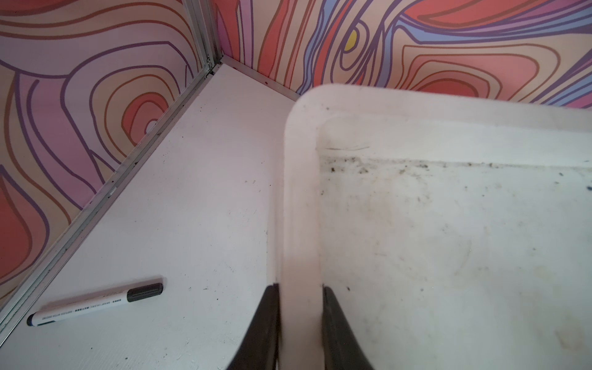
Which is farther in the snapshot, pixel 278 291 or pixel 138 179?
pixel 138 179

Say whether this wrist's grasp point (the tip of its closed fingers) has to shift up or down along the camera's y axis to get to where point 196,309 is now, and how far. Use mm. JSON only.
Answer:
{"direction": "down", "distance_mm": 117}

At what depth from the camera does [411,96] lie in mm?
101

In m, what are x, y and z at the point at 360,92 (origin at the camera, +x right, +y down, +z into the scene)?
(0.030, -0.040, 0.098)

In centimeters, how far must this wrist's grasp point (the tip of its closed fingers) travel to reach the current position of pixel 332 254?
2.6

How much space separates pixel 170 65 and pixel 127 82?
0.293ft

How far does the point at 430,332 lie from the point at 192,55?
1.746ft

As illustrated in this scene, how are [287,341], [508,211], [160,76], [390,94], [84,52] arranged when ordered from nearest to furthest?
[287,341] → [390,94] → [508,211] → [84,52] → [160,76]

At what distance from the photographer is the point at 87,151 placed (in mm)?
313

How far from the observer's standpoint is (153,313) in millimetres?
280

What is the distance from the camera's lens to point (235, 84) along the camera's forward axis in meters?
0.415

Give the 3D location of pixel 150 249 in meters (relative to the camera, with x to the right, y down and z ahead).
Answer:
(-0.216, 0.093, 0.303)

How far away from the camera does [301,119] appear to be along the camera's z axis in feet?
0.301

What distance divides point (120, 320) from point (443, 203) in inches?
15.28

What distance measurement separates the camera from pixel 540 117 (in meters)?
0.110

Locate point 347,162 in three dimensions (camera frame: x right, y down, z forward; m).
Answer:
(0.030, -0.011, 0.124)

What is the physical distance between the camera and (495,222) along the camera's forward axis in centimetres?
12.6

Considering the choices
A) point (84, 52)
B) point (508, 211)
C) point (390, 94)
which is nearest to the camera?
point (390, 94)

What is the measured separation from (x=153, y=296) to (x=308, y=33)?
0.442 metres

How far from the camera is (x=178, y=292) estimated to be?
292 millimetres

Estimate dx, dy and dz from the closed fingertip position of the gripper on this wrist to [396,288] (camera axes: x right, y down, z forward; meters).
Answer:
(0.051, 0.001, 0.010)

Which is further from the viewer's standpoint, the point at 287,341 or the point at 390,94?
the point at 390,94

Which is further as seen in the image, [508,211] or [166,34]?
[166,34]

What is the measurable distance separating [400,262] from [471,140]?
0.074 m

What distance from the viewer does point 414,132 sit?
0.352ft

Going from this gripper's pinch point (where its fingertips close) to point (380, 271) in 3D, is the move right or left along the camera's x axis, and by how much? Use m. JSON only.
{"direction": "right", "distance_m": 0.043}

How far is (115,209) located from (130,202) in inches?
0.83
